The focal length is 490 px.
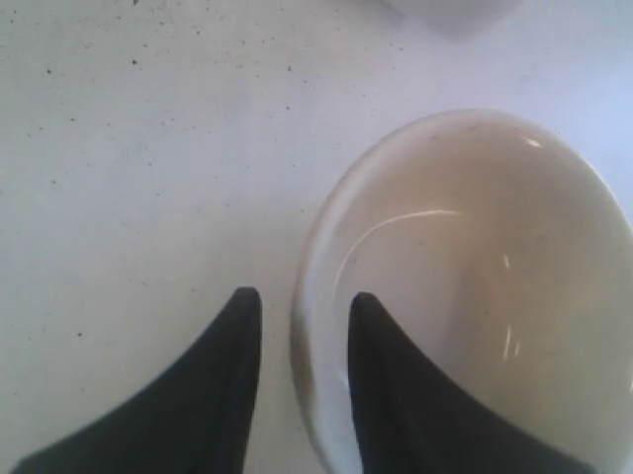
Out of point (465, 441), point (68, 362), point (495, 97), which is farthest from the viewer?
point (495, 97)

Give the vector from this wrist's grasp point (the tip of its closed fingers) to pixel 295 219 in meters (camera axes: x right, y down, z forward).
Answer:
(-0.008, -0.030, 0.075)

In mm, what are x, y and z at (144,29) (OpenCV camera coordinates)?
(-66, -73, 191)

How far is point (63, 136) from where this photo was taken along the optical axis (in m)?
0.176

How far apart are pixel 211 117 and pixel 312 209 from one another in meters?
0.054

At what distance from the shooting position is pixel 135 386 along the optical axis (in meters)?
0.167

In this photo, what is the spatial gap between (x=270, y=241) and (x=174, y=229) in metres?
0.036

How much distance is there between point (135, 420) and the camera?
0.226ft

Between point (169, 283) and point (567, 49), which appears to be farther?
point (567, 49)

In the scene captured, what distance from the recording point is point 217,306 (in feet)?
0.590

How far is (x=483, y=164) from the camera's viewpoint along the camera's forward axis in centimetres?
17.5

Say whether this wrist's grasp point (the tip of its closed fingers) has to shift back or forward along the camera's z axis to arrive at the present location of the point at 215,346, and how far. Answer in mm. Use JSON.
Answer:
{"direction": "back", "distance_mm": 26}

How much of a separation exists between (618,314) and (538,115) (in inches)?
4.42

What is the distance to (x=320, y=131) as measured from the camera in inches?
8.11

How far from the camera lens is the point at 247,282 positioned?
18.5 cm

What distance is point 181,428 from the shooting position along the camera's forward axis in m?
0.067

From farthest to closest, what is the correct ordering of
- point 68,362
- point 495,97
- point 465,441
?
point 495,97, point 68,362, point 465,441

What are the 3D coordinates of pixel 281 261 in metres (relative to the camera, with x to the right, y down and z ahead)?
(-0.013, 0.018, 0.190)

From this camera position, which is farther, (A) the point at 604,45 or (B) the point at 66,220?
(A) the point at 604,45

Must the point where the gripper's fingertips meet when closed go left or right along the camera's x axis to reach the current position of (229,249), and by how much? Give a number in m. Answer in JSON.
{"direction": "left", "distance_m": 0.032}

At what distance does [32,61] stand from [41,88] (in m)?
0.010

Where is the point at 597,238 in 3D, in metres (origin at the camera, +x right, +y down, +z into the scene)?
(0.100, 0.008, 0.174)

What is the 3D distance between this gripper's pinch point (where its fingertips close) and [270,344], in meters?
0.067

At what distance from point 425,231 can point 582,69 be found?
14.0 cm

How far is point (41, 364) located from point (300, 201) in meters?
0.106

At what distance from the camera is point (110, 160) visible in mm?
179
